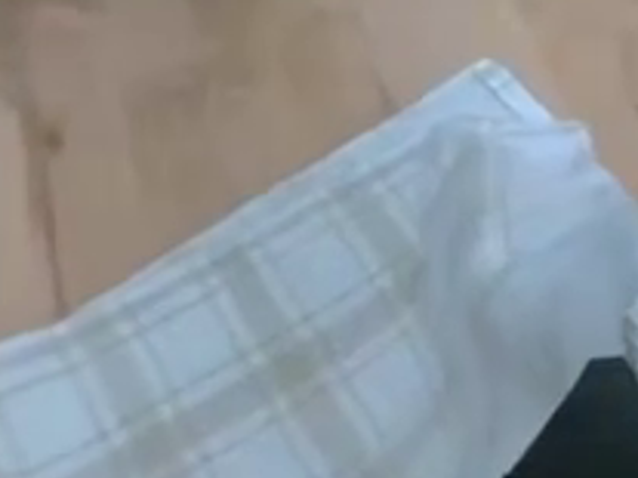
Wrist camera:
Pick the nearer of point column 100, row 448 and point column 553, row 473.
point column 553, row 473
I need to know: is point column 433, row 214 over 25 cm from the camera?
yes
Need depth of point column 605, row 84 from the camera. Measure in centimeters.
~55.6 cm
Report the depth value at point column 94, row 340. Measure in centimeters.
~54.5 cm
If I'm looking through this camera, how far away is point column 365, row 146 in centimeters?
~56.9 cm
